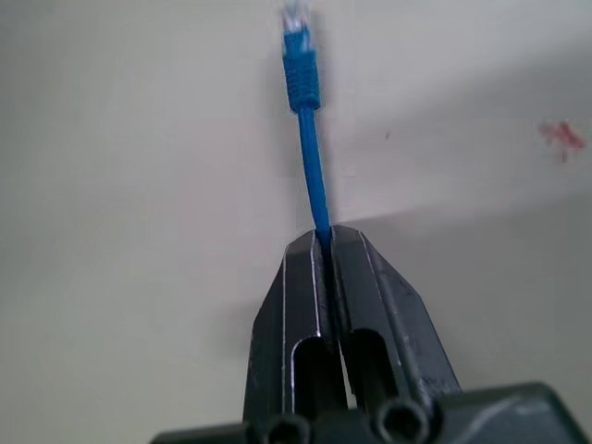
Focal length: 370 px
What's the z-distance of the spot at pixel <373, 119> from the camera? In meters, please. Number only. 0.106
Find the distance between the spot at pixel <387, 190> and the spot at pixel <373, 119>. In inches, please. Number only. 0.8
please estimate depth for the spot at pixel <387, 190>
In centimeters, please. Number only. 10.3
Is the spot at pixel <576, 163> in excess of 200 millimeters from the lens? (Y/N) N
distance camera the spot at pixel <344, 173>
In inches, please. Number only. 4.2
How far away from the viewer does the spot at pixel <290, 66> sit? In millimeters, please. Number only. 106
